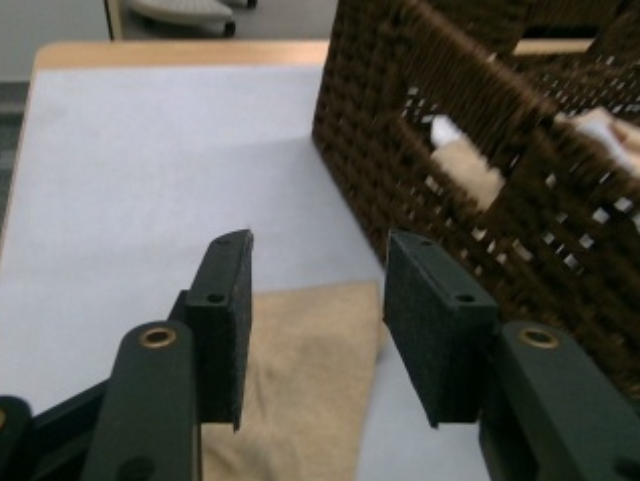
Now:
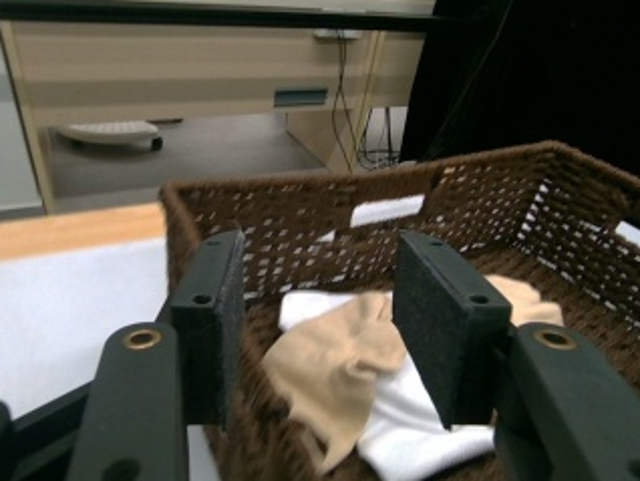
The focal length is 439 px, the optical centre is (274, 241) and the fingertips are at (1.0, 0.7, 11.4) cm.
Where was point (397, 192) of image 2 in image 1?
[576, 15]
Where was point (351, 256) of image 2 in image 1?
[508, 88]
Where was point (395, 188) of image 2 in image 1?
[576, 9]
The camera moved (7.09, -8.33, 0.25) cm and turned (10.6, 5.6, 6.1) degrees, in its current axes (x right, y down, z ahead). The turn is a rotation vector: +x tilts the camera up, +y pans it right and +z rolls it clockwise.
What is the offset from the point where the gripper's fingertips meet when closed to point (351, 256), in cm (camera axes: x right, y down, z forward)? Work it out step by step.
Same point in image 1: (508, 88)
Lens distortion: small
Without the rotation = (508, 88) rotated by (-10.6, -5.6, -6.1) degrees = (434, 160)
Parallax in y = 160 - 256 = -96 px
Pixels from centre = 160 - 241 = -81 px
Depth = (focal length * move down - pixels from centre * move ahead) / parallax = (439 * (-8.33) - (-81) * 0.25) / (-96) = (-3656.87 - (-20.25)) / (-96) = -3636.62 / (-96) = 37.9 cm
Right of the camera = (x - centre x) * depth / focal length = (351 - 274) * 37.9 / 439 = 6.6 cm
Down from the camera = (y - centre y) * depth / focal length = (256 - 241) * 37.9 / 439 = 1.3 cm
From the fingertips = (right, down, depth) - fingertips = (6.6, 1.3, 37.9) - (1.0, 0.7, 11.4) = (5.6, 0.6, 26.5) cm
Would the fingertips close on that exact spot? no
